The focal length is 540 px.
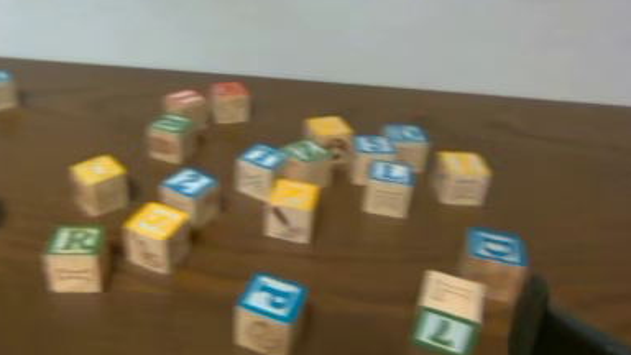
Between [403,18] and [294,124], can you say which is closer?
[294,124]

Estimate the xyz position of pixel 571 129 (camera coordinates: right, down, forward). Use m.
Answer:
(0.254, -0.049, 0.575)

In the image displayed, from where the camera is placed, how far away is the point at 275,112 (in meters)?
0.543

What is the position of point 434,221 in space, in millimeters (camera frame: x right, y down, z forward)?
(87, 32, 416)

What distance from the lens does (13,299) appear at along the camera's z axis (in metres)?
0.300

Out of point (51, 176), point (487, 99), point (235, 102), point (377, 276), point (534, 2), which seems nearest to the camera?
point (377, 276)

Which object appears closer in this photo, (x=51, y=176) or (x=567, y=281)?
(x=567, y=281)

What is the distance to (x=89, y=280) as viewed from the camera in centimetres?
30.8

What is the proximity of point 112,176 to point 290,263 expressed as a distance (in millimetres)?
140

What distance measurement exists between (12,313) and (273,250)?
0.168m

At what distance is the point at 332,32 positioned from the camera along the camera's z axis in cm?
59.0

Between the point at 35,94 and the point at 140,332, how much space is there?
1.161 ft

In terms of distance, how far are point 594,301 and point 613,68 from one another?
0.347 meters

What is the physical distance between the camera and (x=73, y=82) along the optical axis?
1.839ft

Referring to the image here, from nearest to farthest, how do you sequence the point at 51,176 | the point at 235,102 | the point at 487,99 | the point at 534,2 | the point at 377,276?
1. the point at 377,276
2. the point at 51,176
3. the point at 235,102
4. the point at 534,2
5. the point at 487,99

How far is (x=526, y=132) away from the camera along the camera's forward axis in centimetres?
55.9

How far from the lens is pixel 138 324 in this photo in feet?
0.979

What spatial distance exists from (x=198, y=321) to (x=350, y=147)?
0.207 meters

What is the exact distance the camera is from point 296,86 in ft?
1.983

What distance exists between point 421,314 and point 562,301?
0.365 feet

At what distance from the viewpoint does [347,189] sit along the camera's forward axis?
439 millimetres

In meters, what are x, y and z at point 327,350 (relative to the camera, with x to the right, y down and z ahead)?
(0.006, 0.096, 0.302)

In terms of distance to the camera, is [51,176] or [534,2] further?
[534,2]
